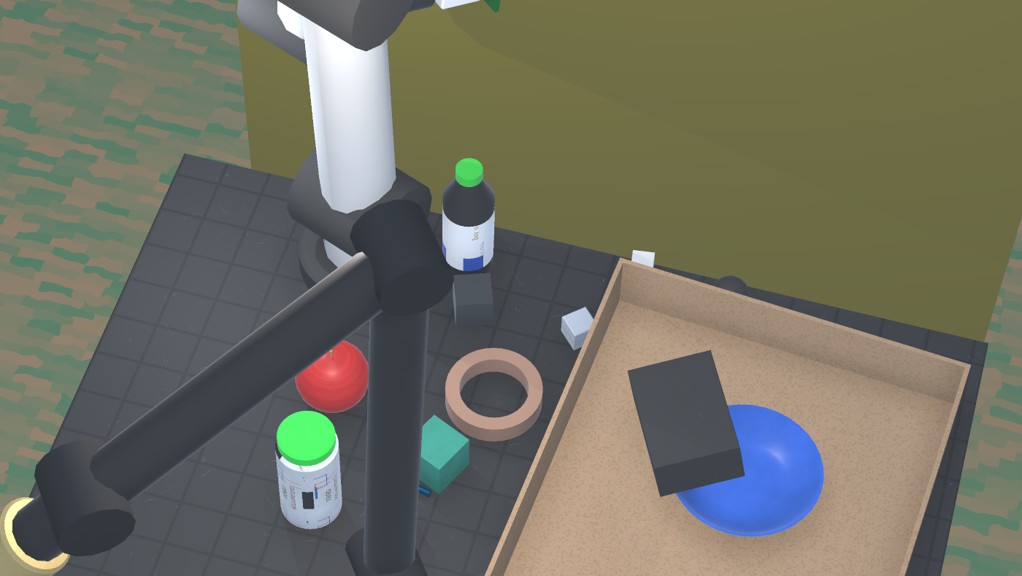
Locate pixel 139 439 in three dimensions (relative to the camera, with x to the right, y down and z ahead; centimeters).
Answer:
(-29.9, 12.2, 207.5)

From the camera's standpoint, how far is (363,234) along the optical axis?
2.09 meters

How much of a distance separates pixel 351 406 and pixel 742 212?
2.102ft

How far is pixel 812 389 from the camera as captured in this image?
2.84m

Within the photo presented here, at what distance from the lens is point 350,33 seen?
2.48 metres

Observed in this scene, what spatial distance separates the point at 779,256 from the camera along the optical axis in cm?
322.9

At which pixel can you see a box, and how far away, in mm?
[686, 423], 2706 mm

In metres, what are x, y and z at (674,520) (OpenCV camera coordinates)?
(0.174, 0.247, 2.743)

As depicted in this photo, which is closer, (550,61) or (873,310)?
(550,61)

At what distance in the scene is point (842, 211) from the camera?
3.12m

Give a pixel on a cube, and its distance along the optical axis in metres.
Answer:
(473, 300), 2.858 metres

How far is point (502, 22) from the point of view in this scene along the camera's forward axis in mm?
3019

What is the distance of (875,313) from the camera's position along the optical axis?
3268mm

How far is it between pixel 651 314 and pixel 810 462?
265 mm

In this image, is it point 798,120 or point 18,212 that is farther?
point 18,212

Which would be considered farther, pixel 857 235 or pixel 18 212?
pixel 18 212

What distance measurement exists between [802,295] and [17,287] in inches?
45.65

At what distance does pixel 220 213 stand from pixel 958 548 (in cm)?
115.7

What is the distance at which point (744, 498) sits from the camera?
2756mm
